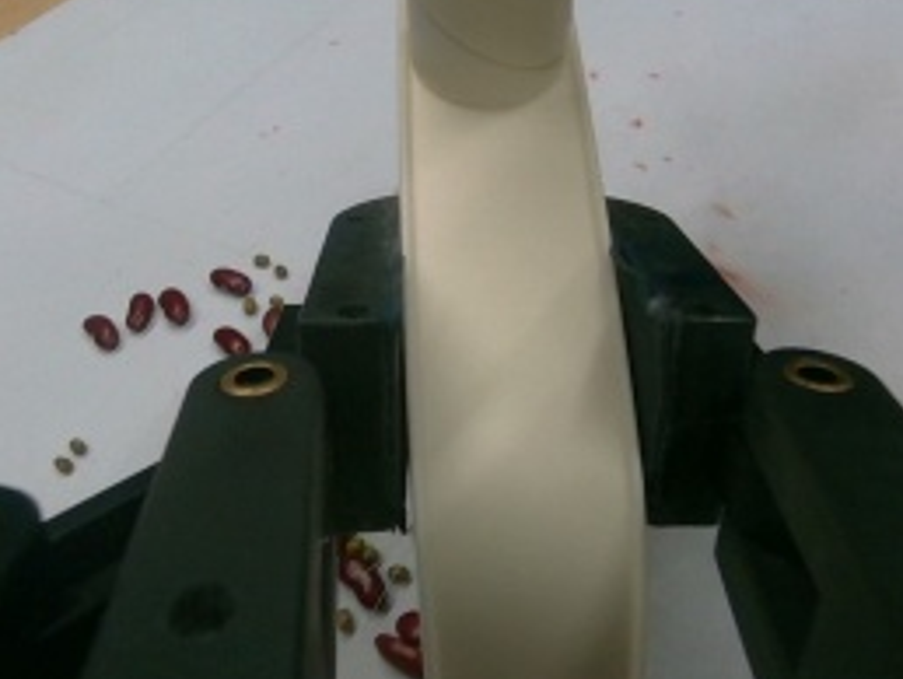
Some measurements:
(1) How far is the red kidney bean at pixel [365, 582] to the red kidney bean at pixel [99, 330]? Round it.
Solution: 0.13 m
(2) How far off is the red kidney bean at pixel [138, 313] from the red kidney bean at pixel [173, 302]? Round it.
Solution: 0.01 m
